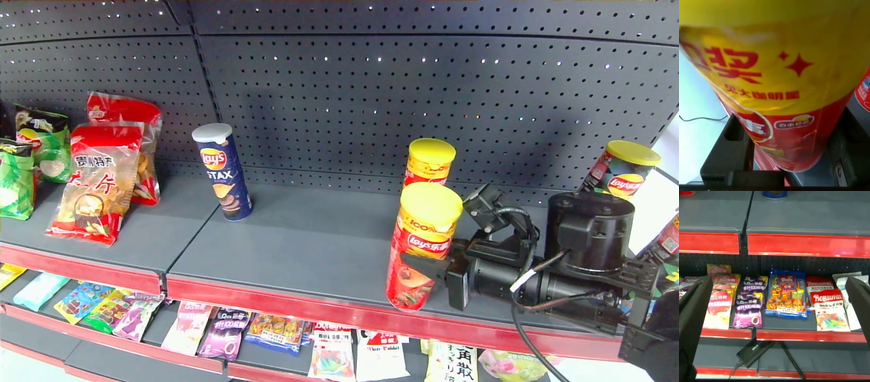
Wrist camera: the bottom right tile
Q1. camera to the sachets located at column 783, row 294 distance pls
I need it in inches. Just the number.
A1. 28.0

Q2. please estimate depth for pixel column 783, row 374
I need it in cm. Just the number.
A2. 91.6

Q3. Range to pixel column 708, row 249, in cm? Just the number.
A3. 35.3

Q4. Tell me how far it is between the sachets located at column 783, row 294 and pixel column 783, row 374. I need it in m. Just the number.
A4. 0.480

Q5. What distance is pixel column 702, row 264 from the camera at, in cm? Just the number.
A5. 80.9

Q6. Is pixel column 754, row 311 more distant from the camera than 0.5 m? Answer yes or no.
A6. yes

